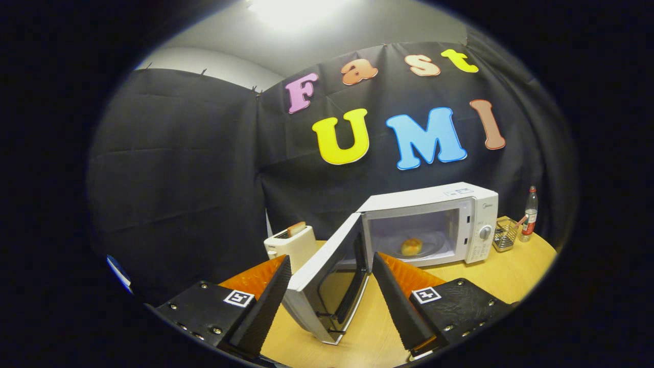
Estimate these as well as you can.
the white toaster seen at (291,245) distance to camera: 52.6 centimetres
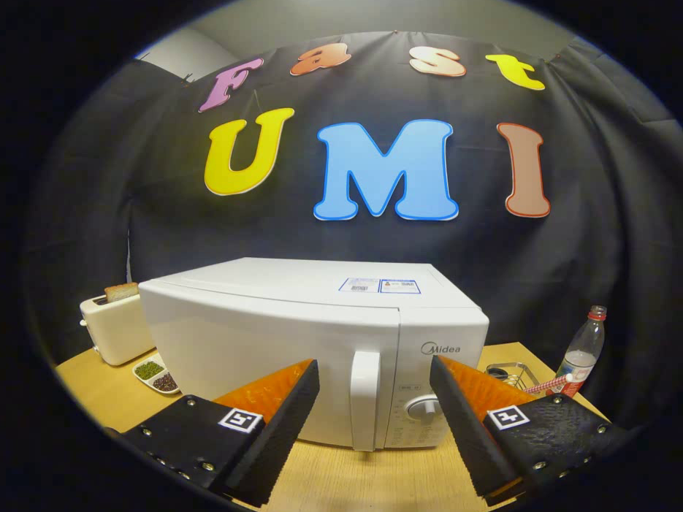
the white microwave seen at (281,337) distance to camera: 16.7 centimetres
